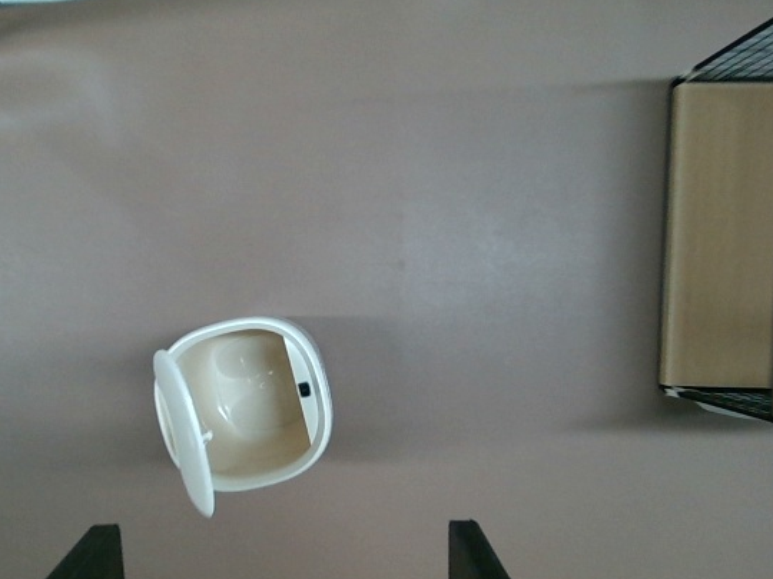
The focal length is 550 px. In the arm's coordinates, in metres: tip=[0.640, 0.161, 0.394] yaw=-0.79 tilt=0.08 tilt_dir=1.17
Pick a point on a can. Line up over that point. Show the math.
Can: at (265, 416)
Going straight down, the gripper lands at: (326, 379)
Error right in the image ≈ -0.064 m
Error up in the image ≈ -0.051 m
Image right, in the arm's axes = (cos(yaw), sin(yaw)) = (cos(-0.79), sin(-0.79)) = (0.704, -0.710)
Image up, in the arm's axes = (-sin(yaw), cos(yaw)) = (0.710, 0.704)
Move = error right × image right + error up × image up = -0.064 × (0.704, -0.710) + (-0.051) × (0.710, 0.704) = (-0.081, 0.010) m
Goal = tip + move = (0.640, 0.161) + (-0.081, 0.010) = (0.559, 0.171) m
Length of the move = √((-0.081)² + 0.010²) = 0.082 m
Lined up to begin with (within 0.02 m)? 0.082 ≥ 0.02, so no
